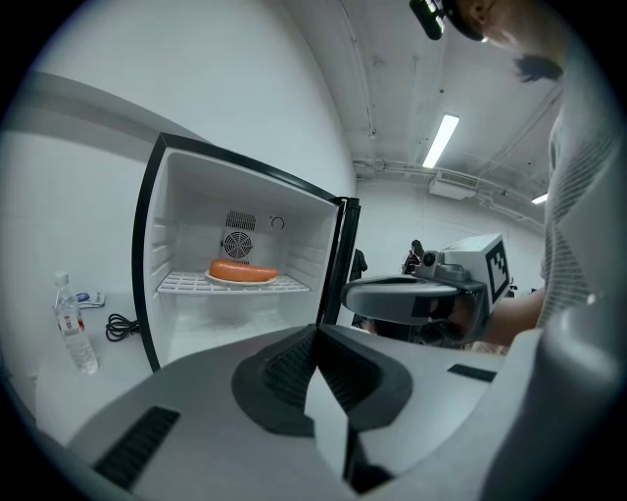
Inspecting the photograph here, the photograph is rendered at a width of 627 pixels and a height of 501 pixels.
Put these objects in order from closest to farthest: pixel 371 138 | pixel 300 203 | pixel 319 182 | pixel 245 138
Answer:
1. pixel 300 203
2. pixel 245 138
3. pixel 319 182
4. pixel 371 138

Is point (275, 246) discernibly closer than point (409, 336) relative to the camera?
No

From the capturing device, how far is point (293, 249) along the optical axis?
504 millimetres

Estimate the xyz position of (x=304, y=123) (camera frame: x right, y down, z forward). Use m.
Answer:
(-0.095, -1.222, 1.159)

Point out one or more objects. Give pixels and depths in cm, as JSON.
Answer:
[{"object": "round fan grille", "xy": [237, 244], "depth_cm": 41.9}]

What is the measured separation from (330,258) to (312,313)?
168 mm

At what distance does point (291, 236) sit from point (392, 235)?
11.090ft

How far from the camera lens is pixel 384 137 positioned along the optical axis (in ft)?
6.931

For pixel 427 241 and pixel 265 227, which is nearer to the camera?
pixel 265 227

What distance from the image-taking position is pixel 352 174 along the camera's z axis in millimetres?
2981

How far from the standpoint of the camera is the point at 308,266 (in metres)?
0.436

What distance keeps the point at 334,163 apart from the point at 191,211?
85.34 inches

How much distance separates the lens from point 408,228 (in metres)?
3.160

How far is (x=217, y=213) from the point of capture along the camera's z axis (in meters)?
0.381

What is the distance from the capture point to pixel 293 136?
1.084 metres

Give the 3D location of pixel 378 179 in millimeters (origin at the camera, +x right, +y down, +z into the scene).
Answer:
(1663, -1836, 3413)

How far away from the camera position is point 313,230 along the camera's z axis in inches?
17.06

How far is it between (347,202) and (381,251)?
332.4 centimetres
